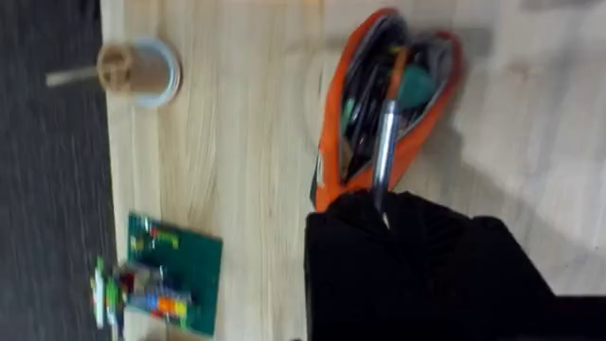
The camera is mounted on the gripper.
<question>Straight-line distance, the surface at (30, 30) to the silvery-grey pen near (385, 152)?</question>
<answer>Close to 2015 millimeters.</answer>
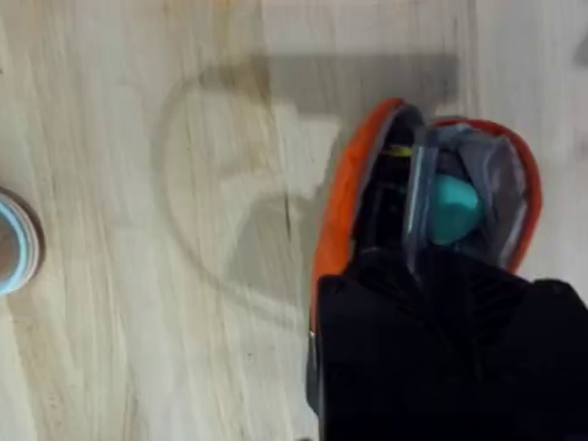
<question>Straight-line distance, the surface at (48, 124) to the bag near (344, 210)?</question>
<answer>Close to 237 millimeters.</answer>
